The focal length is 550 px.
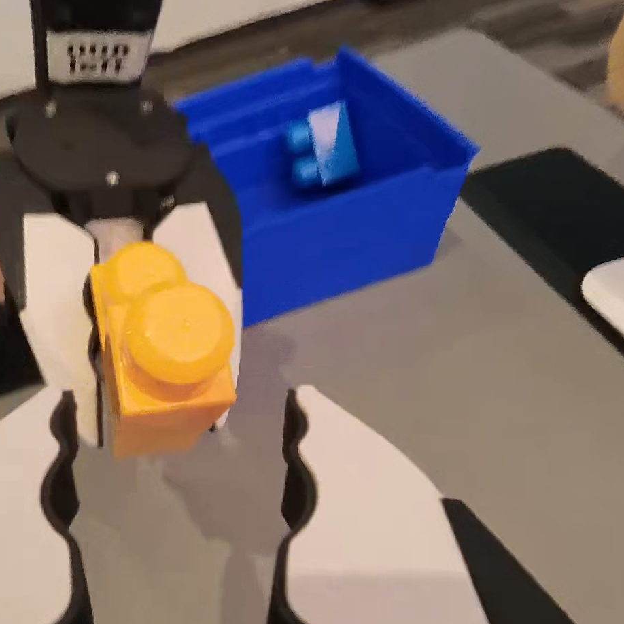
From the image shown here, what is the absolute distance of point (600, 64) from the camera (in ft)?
7.849

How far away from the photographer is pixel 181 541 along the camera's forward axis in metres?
0.324

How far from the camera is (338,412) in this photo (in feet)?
0.388

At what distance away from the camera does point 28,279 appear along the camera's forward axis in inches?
7.46

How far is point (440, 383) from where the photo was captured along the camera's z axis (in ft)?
1.373

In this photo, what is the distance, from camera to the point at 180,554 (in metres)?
0.317

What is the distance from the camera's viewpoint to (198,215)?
0.752ft

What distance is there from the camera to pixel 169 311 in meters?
0.128
